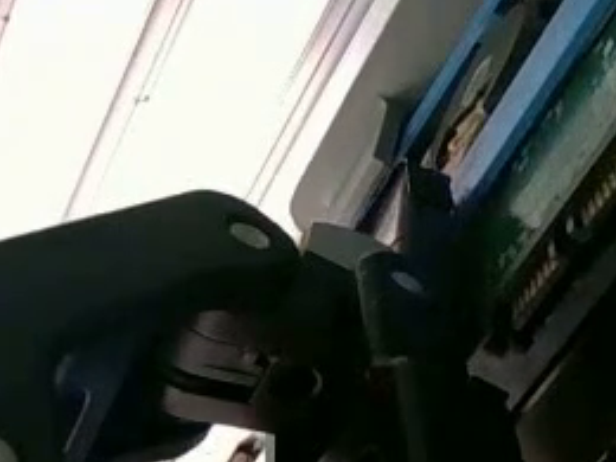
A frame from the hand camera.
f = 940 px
- point (264, 112) vs point (204, 266) farther: point (264, 112)
- point (297, 415) depth (centimetres): 11
- more distant: point (60, 98) or point (349, 411): point (60, 98)
- point (347, 408) depth from viewpoint (centimetres): 11
- line length point (221, 214) to point (60, 98) (centimetres): 18
- spatial distance point (297, 415) to point (264, 112) (centimetres): 17
